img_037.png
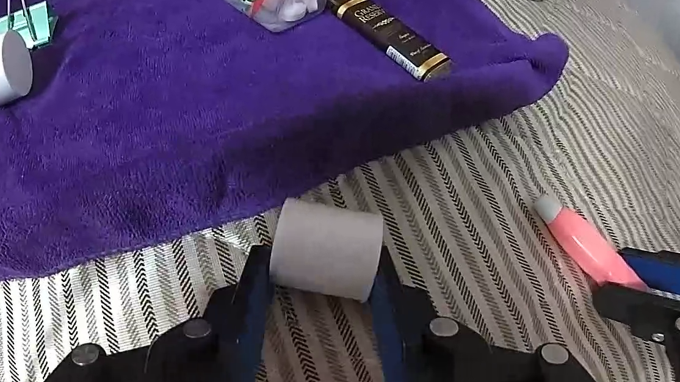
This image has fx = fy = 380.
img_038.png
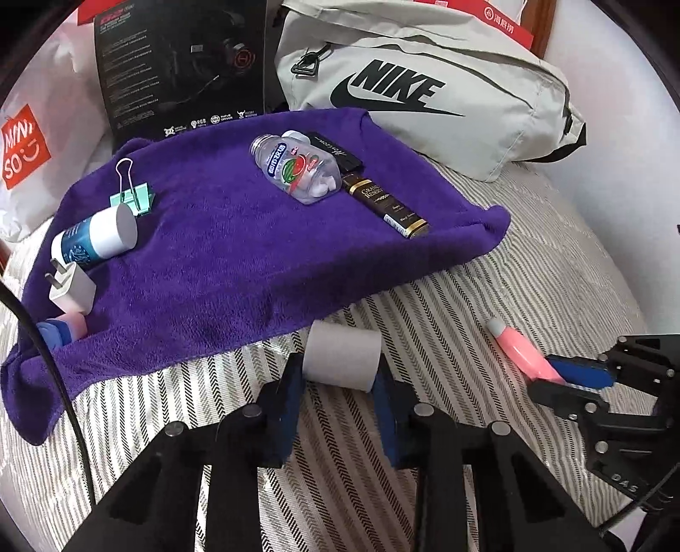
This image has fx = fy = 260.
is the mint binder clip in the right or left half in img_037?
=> Left.
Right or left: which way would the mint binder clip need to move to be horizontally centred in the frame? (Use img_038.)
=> Right.
